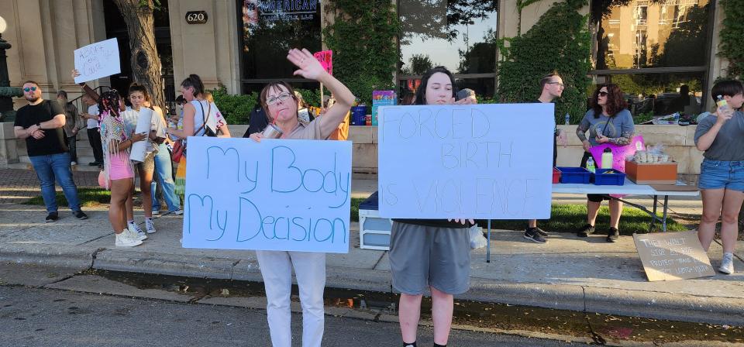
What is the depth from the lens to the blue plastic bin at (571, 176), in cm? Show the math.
Edge pixels: (560, 175), (591, 175)
True size parallel to the image plane ≈ 32.4 cm
Size in pixels = 591 - 560 = 31 px
Focal length ≈ 500 px
Distance from the camera = focal length · true size / size in pixels = 500 · 32.4 / 31 = 522.6 cm
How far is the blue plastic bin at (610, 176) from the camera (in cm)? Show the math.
Edge pixels: (591, 176), (625, 177)
True size parallel to the image plane ≈ 34.9 cm
Size in pixels = √((625 - 591)² + (177 - 176)²) = 34 px
Distance from the camera = focal length · true size / size in pixels = 500 · 34.9 / 34 = 513.2 cm
